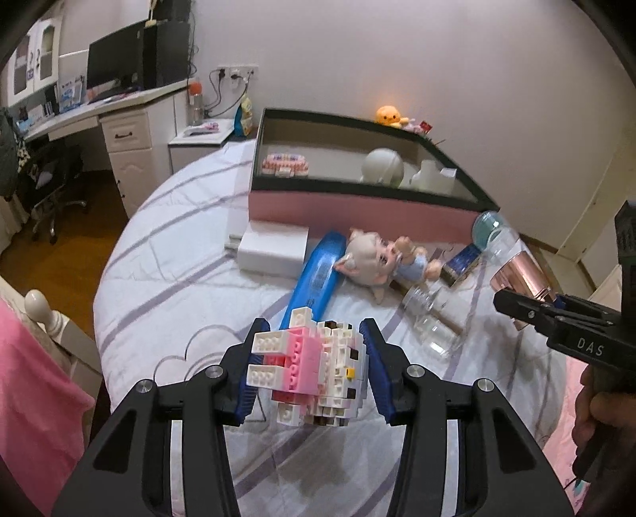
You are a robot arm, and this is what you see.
The depth at the spot at pixel (416, 380) is 7 cm.
The depth at the spot at pixel (243, 230) is 21 cm.
The depth at the box @ (357, 207) is 20 cm.
The depth at the bed @ (166, 278) is 16 cm.
